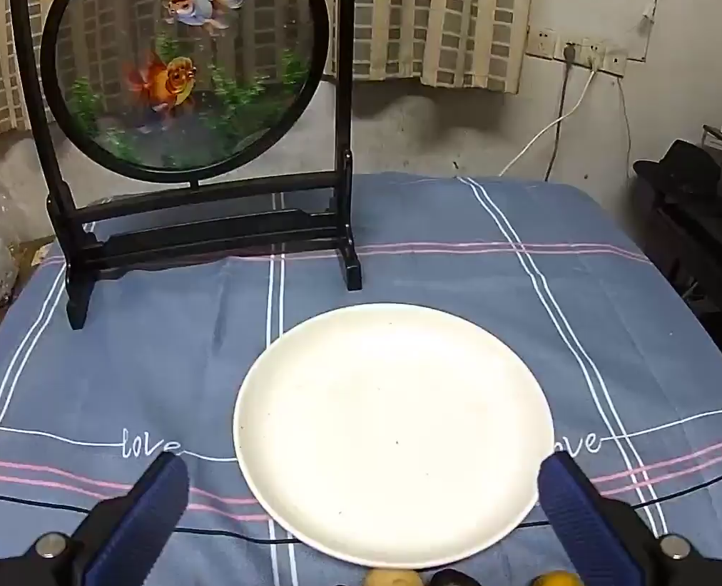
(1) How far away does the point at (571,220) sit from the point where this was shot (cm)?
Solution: Somewhere near 61.5 cm.
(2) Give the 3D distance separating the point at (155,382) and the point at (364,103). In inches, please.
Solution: Estimated: 36.0 in.
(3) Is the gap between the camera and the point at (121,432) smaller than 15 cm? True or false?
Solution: False.
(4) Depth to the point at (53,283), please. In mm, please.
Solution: 480 mm, roughly.
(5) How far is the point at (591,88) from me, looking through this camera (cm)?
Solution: The depth is 104.2 cm.
